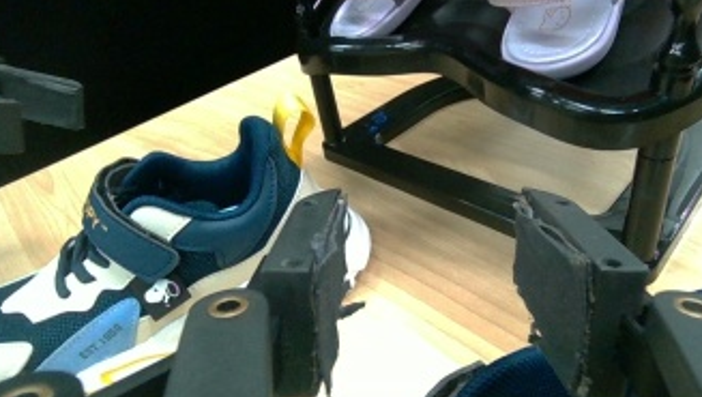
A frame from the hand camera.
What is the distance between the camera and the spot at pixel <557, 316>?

83 millimeters.

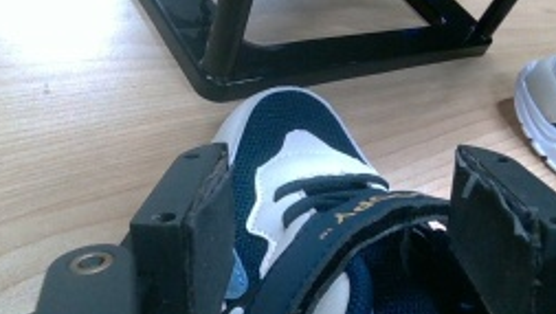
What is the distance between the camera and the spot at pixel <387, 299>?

143 millimeters.

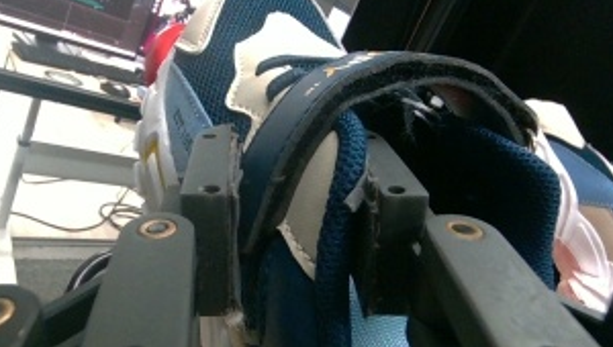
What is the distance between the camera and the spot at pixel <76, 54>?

1480 millimeters.

